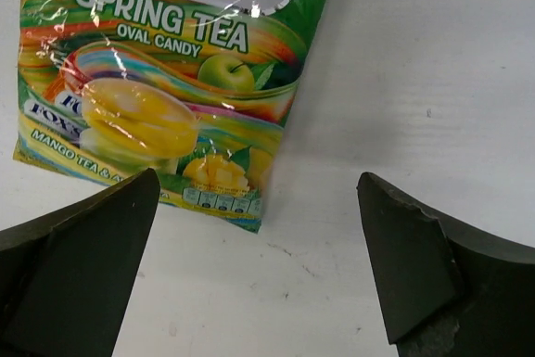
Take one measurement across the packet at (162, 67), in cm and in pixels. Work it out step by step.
True size: about 12.0 cm
Opposite edges: (19, 64), (301, 71)
Size in pixels = sqrt((301 - 19)^2 + (71 - 64)^2) = 282 px
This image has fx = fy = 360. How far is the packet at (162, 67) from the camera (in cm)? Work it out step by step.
Distance = focal length * true size / size in pixels = 360 * 12.0 / 282 = 15.3 cm
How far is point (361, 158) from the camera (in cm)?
18.5
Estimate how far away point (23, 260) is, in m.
0.069
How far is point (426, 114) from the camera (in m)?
0.171
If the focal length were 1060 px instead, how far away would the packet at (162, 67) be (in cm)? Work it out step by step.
Distance = focal length * true size / size in pixels = 1060 * 12.0 / 282 = 45.1 cm
